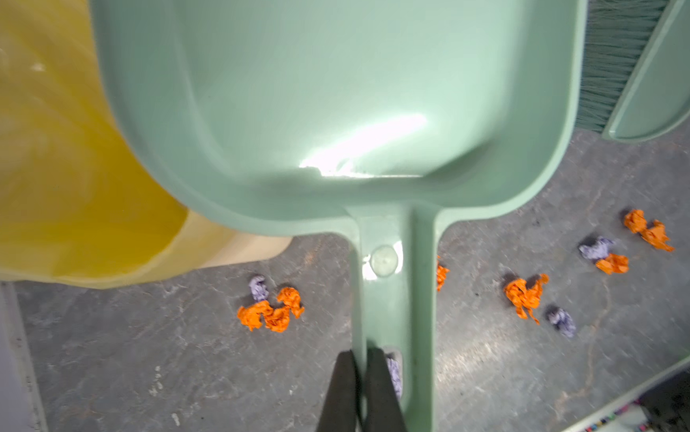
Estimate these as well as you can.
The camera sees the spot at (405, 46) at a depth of 3.6 inches.
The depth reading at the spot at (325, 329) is 15.1 inches.
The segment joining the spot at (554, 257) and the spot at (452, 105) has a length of 15.9 inches.
